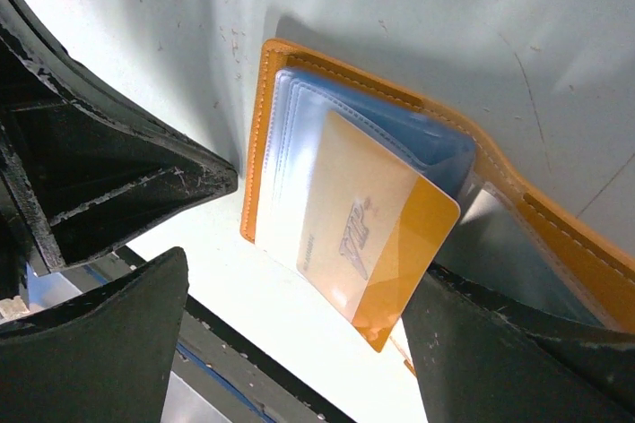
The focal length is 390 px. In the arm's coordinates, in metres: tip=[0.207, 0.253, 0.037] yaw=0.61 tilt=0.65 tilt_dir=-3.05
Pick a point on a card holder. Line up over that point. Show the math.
Card holder: pixel (563, 239)
Where the gripper would land: (307, 237)
Offset right in the image ≈ 0.082 m
Offset up in the image ≈ 0.027 m
Image right, in the arm's axes = (cos(yaw), sin(yaw)) = (cos(0.61), sin(0.61)) = (0.820, 0.573)
Image up, in the arm's axes = (-sin(yaw), cos(yaw)) = (-0.573, 0.820)
Move = offset right × image right + offset up × image up = 0.082 × (0.820, 0.573) + 0.027 × (-0.573, 0.820) = (0.052, 0.069) m
New position = tip + move = (0.207, 0.253) + (0.052, 0.069) = (0.259, 0.322) m
Distance to move = √(0.052² + 0.069²) = 0.086 m
Lined up before the move (within 0.02 m)? 0.086 ≥ 0.02, so no
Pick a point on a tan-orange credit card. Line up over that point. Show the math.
Tan-orange credit card: pixel (366, 229)
Where the gripper would land: (307, 237)
Offset right in the image ≈ 0.026 m
Offset up in the image ≈ 0.018 m
Image right, in the arm's axes = (cos(yaw), sin(yaw)) = (cos(0.61), sin(0.61)) = (0.820, 0.573)
Image up, in the arm's axes = (-sin(yaw), cos(yaw)) = (-0.573, 0.820)
Move = offset right × image right + offset up × image up = 0.026 × (0.820, 0.573) + 0.018 × (-0.573, 0.820) = (0.011, 0.030) m
New position = tip + move = (0.207, 0.253) + (0.011, 0.030) = (0.218, 0.283) m
Distance to move = √(0.011² + 0.030²) = 0.032 m
Lined up before the move (within 0.02 m)? 0.032 ≥ 0.02, so no
